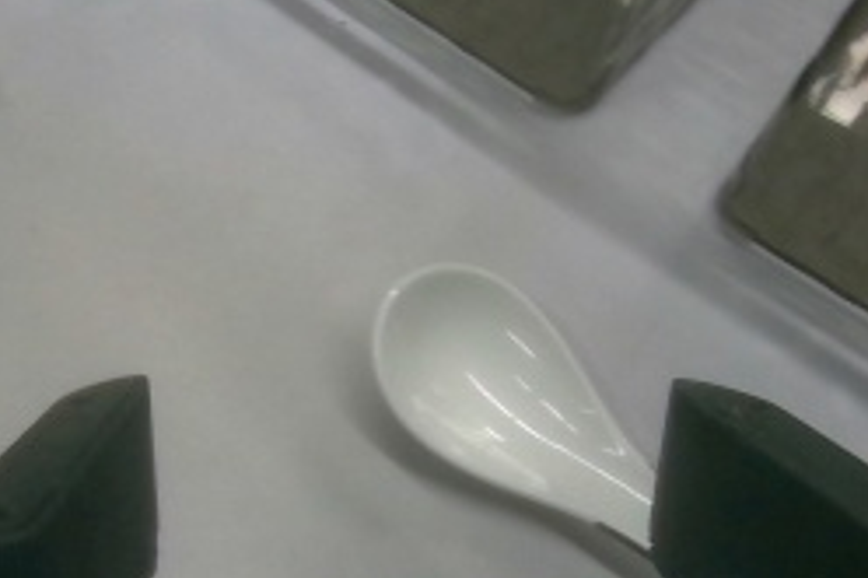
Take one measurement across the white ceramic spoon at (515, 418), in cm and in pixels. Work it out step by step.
Physical size ~ 3.7 cm
Edge pixels: (464, 470), (575, 359)
Size in the image = sqrt((575 - 464)**2 + (470 - 359)**2) = 157 px
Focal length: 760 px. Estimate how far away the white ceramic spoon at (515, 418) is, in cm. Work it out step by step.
Depth = focal length * physical size / size in the image = 760 * 3.7 / 157 = 17.9 cm
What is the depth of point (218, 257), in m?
0.203
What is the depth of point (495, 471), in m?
0.167
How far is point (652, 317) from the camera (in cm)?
19.2
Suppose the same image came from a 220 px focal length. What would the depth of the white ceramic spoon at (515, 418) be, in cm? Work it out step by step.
Depth = focal length * physical size / size in the image = 220 * 3.7 / 157 = 5.2 cm
